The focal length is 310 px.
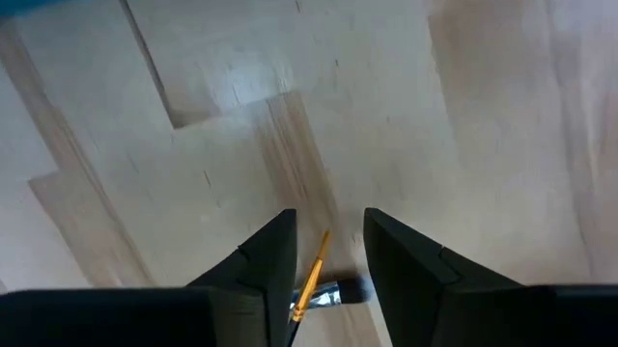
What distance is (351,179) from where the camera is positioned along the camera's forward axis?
110 millimetres

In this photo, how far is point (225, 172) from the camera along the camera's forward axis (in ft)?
0.357

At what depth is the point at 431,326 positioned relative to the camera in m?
0.063

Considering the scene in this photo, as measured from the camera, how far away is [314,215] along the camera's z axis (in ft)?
0.371

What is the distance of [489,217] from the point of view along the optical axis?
114 millimetres

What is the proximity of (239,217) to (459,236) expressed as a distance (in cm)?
8.1

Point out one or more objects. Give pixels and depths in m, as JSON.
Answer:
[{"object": "brush", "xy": [311, 276], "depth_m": 0.115}]

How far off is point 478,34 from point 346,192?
66 millimetres

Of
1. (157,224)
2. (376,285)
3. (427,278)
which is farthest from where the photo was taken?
(157,224)

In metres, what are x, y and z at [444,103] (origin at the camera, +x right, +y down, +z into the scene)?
(0.045, -0.022, 0.103)

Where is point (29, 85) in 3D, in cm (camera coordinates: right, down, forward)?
(-9.1, -2.8, 10.1)

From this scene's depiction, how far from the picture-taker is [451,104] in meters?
0.103

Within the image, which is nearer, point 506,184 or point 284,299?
point 284,299

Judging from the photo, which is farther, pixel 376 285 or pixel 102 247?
pixel 102 247

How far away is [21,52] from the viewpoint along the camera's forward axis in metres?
0.099

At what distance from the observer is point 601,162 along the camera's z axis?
108mm
